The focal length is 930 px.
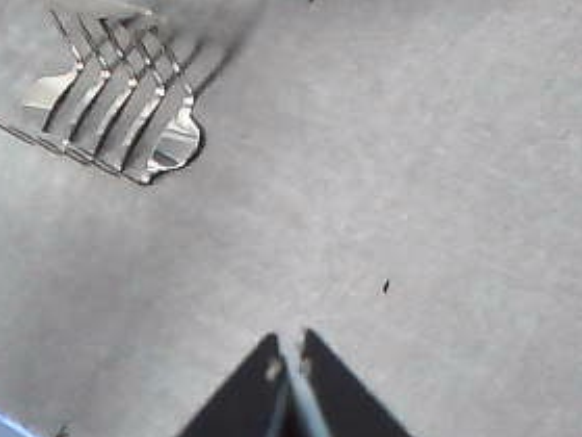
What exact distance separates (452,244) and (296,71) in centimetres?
12.5

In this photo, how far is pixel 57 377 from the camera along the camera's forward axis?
1.457 ft

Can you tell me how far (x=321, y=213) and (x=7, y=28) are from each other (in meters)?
0.236

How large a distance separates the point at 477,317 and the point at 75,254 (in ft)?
0.657

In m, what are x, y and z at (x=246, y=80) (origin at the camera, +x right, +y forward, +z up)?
(-0.023, 0.477, 0.071)

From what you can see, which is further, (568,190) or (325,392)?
(568,190)

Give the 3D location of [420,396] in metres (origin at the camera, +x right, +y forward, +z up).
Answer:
(0.053, 0.388, -0.073)

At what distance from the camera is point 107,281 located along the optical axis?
0.456 metres

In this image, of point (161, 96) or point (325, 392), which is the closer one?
point (325, 392)

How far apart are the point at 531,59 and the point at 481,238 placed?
91mm

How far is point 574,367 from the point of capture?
1.226 ft

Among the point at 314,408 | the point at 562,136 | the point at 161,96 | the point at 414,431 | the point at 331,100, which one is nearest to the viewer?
the point at 314,408

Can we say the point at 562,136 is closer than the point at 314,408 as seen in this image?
No

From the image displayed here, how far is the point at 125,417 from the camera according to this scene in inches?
16.77

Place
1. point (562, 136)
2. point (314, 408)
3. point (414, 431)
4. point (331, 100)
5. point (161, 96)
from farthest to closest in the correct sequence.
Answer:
point (161, 96) → point (331, 100) → point (562, 136) → point (414, 431) → point (314, 408)

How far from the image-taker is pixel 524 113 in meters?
0.422

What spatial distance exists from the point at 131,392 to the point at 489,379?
16.0 centimetres

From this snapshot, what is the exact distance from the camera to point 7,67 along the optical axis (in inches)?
20.88

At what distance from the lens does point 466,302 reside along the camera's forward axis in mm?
397

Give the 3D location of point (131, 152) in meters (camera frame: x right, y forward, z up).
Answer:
(-0.082, 0.480, 0.034)

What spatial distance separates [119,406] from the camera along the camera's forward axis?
0.428 m

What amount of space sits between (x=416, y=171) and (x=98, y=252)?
162 millimetres

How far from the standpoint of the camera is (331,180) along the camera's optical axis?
440mm
